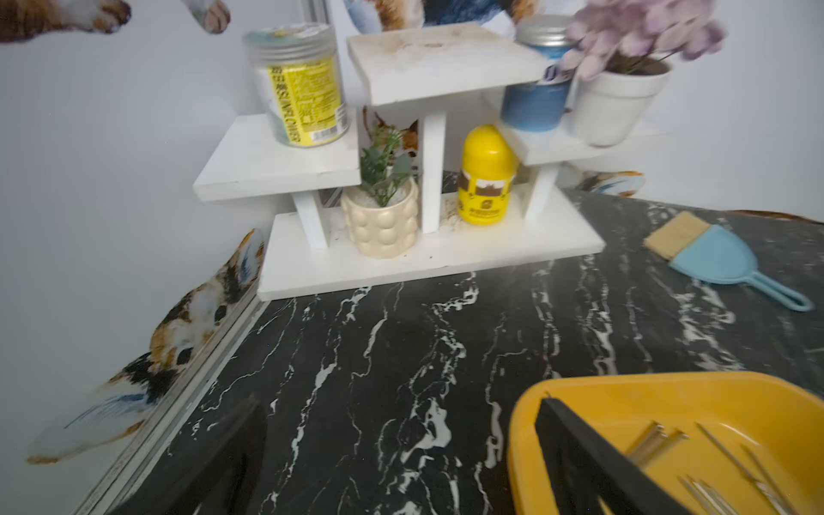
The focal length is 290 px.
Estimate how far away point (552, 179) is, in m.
0.377
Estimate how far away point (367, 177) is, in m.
0.359
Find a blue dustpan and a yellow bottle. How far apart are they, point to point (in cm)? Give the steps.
Blue dustpan: pixel (716, 260), depth ≈ 37.4 cm
Yellow bottle: pixel (490, 162), depth ≈ 34.7 cm
Difference in the image plane ≈ 32.4 cm
Depth difference = 37.4 − 34.7 = 2.7 cm
Distance = √(difference in the image plane² + depth difference²) = √(32.4² + 2.7²) = 32.5 cm
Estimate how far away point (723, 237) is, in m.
0.397
